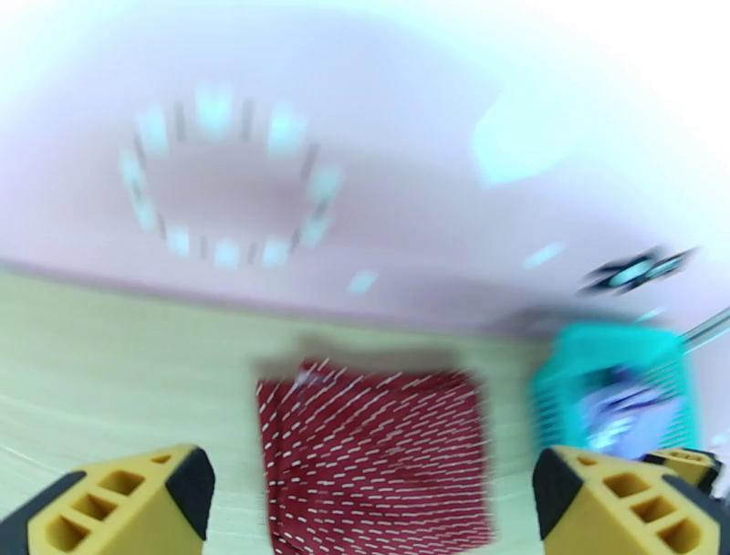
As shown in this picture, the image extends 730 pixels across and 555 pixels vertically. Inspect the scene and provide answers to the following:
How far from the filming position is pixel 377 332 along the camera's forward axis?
16.74 inches

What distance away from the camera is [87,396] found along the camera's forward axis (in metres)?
0.28

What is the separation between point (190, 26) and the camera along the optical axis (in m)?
0.14

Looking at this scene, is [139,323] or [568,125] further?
[139,323]

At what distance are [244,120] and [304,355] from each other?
25.0 centimetres

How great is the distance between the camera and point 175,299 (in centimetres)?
36.6

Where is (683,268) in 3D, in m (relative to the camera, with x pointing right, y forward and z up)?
(0.396, 0.350, 0.022)

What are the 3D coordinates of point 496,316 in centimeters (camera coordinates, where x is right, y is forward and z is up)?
(15.1, 43.7, -3.6)

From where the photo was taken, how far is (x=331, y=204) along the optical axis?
0.27 m

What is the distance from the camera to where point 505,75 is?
6.94 inches

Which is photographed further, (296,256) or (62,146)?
(296,256)

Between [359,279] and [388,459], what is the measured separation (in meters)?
0.17

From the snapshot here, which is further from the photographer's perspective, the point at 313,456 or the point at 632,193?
the point at 313,456

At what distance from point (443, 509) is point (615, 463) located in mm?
302

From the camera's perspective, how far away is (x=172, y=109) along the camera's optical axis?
18.7 cm

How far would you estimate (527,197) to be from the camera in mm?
265

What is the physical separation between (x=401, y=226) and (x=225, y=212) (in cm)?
13.5
